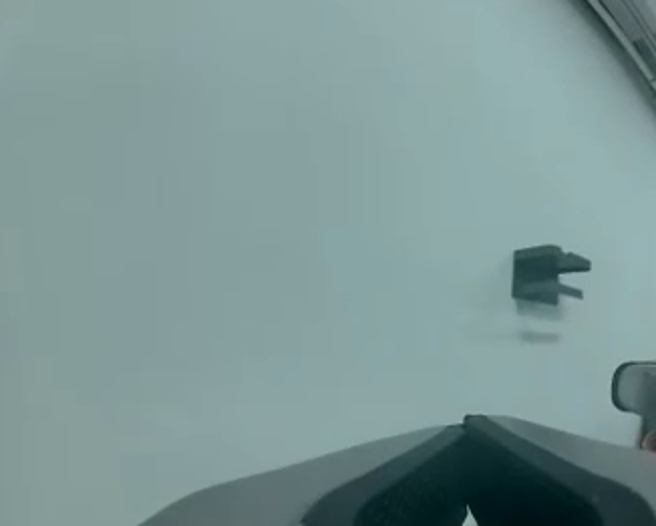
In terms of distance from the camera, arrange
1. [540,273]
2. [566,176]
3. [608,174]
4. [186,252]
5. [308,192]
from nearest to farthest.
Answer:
[186,252] → [308,192] → [540,273] → [566,176] → [608,174]

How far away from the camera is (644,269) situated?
755 mm

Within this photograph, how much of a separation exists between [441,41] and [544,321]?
26.33 inches

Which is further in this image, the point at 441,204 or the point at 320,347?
the point at 441,204

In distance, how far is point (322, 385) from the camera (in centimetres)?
40.3

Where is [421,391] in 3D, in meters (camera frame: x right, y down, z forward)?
(0.133, 0.203, 0.437)

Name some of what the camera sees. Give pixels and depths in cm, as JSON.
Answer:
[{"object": "dark bracket", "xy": [548, 273], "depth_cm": 48.1}]

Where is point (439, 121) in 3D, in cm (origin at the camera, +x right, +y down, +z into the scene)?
(19.2, -26.8, 51.1)

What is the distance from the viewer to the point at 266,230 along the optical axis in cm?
40.9

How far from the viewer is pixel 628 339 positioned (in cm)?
65.3

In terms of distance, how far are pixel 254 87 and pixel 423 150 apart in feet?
0.935

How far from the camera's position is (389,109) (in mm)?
481

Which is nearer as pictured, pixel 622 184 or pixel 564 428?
pixel 564 428

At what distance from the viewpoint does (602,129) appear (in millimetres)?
753

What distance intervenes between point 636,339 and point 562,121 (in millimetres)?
832

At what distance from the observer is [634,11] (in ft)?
2.478

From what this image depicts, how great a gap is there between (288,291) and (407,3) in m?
0.629

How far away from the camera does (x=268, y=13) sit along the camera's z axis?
436 mm
